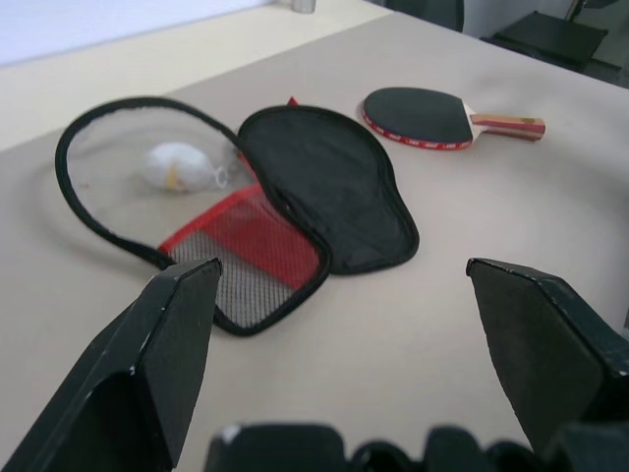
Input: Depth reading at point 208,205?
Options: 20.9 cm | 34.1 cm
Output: 34.1 cm
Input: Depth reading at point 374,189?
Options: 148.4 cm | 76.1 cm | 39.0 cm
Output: 39.0 cm
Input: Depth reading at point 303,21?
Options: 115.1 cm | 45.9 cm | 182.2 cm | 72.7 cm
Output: 72.7 cm
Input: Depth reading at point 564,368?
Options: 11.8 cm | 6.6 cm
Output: 6.6 cm
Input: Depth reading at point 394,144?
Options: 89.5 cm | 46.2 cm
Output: 46.2 cm
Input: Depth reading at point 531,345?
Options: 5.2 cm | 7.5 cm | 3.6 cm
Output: 7.5 cm
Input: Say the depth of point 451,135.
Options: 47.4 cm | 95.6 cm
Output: 47.4 cm
